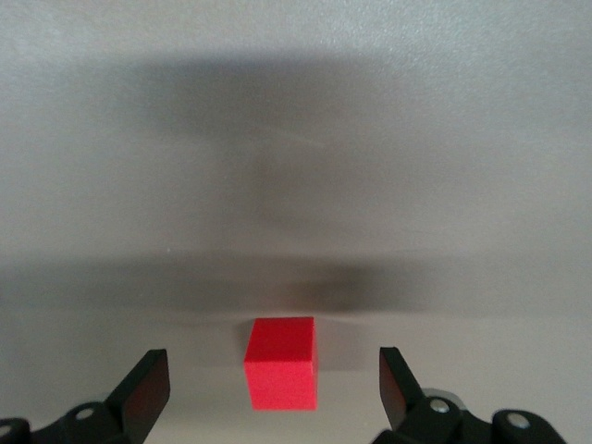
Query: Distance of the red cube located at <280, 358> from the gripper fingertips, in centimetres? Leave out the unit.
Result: 2.1
